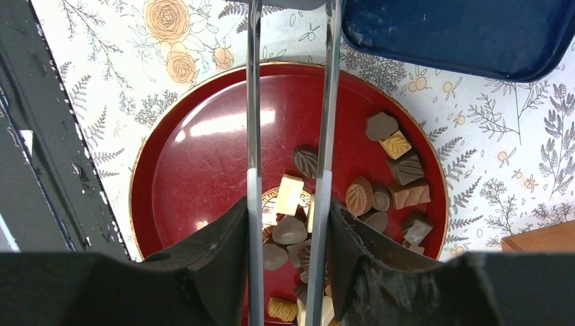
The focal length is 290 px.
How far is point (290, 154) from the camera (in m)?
0.280
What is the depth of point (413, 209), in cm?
28.8
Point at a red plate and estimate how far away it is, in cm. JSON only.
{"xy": [188, 180], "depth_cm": 29.3}
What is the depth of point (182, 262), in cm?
6.8
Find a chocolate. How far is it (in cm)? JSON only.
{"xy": [360, 190], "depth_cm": 26.7}
